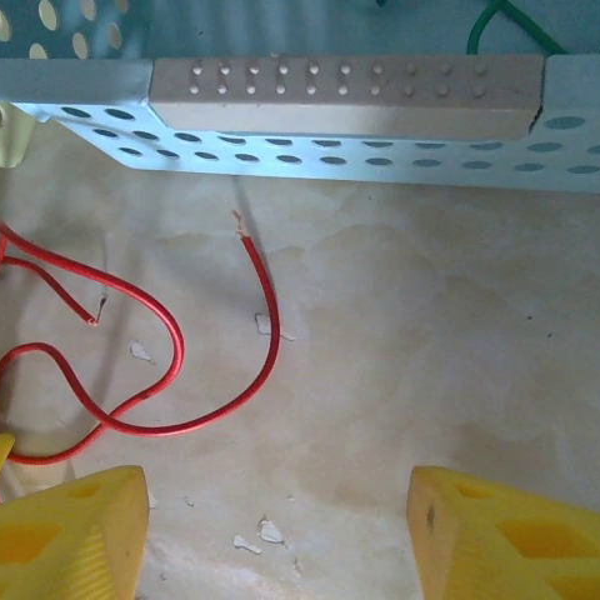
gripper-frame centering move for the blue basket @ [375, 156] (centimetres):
right: 3.0 and up: 4.8
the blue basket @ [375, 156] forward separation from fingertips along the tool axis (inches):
3.3
